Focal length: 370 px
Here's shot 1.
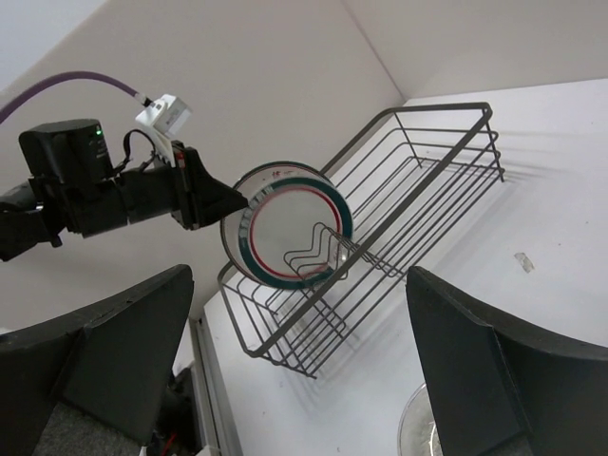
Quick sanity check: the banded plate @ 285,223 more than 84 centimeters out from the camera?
no

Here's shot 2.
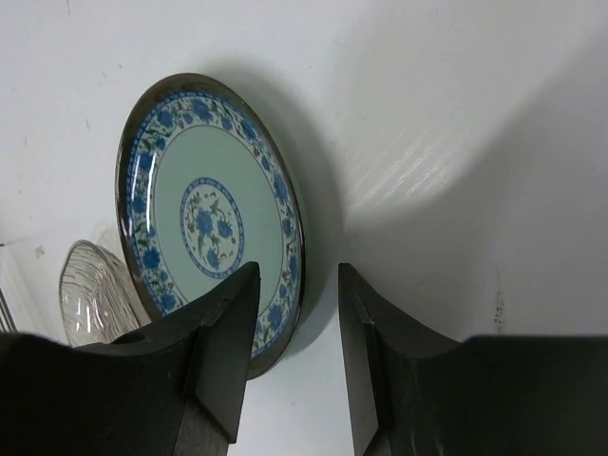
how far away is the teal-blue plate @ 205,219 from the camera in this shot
approx. 19.7 centimeters

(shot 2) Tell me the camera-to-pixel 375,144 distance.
approx. 13.4 centimeters

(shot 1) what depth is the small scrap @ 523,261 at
approx. 39.4 centimeters

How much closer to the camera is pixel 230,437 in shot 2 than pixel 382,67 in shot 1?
79.3 centimeters

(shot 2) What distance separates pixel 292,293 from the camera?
approx. 16.1 centimeters

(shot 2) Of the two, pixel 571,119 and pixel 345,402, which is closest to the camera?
pixel 571,119

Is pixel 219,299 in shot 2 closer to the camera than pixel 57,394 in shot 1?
no

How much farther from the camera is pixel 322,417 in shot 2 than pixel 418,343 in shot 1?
4.4 centimeters

